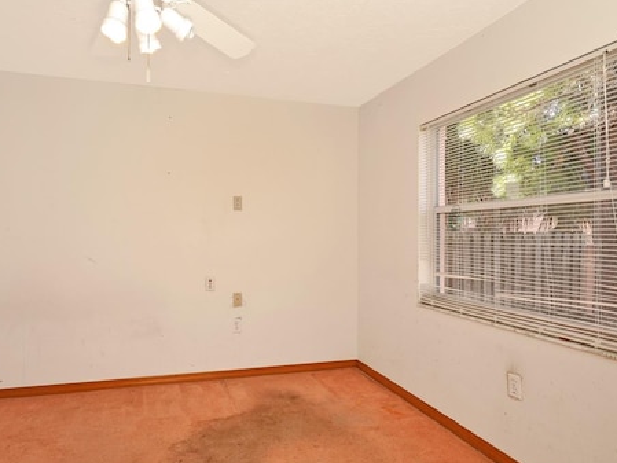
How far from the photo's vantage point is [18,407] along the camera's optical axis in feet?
8.54

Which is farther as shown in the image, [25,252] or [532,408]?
[25,252]

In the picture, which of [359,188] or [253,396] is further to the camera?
[359,188]

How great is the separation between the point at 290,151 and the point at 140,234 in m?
1.50

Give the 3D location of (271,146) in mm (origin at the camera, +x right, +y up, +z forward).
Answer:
(-348, 774, 3457)

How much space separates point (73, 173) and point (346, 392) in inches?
109

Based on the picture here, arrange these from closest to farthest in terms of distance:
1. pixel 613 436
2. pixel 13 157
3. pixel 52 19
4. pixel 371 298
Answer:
1. pixel 613 436
2. pixel 52 19
3. pixel 13 157
4. pixel 371 298

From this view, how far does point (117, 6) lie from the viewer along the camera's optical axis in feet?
4.72

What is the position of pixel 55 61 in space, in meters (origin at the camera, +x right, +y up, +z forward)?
(-1.81, 1.22, 2.57)

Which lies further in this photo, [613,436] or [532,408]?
[532,408]

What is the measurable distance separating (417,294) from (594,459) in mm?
1308

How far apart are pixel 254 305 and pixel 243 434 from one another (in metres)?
1.18

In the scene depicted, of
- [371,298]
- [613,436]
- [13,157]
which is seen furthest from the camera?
[371,298]

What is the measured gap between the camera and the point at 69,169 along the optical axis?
2883 mm

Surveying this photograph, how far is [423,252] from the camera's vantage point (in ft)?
9.52

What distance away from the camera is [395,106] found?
3.17 m

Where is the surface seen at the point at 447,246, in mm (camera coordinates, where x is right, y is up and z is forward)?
(937, -99, 2757)

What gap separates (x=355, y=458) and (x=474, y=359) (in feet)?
2.95

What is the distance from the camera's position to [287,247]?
3527 millimetres

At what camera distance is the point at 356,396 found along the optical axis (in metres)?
3.06

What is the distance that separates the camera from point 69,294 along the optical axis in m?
2.88

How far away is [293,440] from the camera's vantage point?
2.37m

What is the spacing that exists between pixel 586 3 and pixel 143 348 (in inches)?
137
